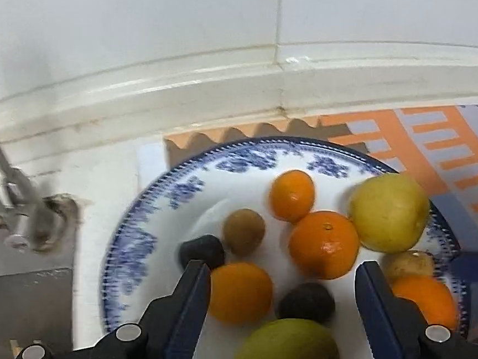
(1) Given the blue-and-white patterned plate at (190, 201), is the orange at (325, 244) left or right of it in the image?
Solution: right
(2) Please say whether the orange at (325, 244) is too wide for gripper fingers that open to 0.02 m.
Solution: yes
